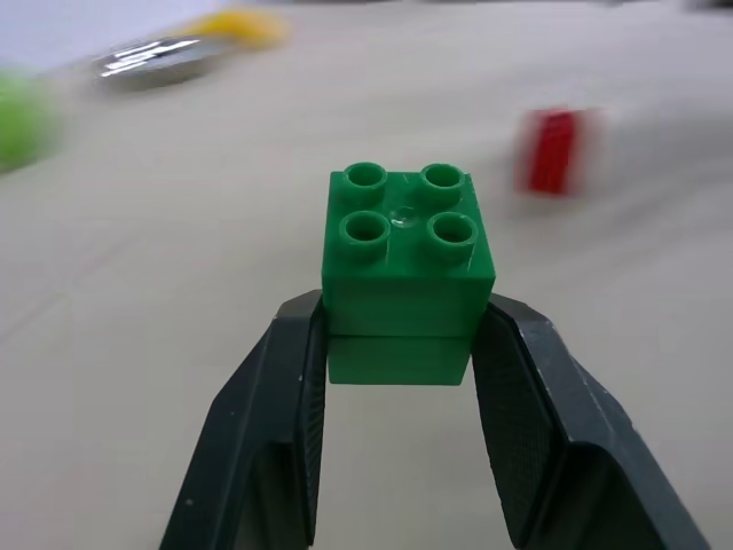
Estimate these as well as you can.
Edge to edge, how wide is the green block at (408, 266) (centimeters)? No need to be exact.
The green block at (408, 266): about 3 centimeters.

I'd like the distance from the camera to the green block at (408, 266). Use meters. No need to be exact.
0.08 meters from the camera.

